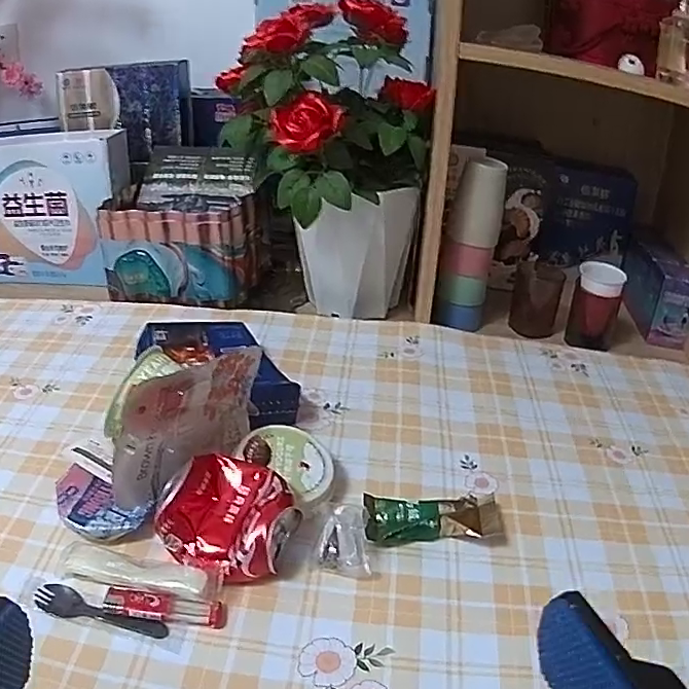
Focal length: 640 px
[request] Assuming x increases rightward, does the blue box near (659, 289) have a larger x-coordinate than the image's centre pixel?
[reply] yes
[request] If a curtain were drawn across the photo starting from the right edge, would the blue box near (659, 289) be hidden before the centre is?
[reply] yes
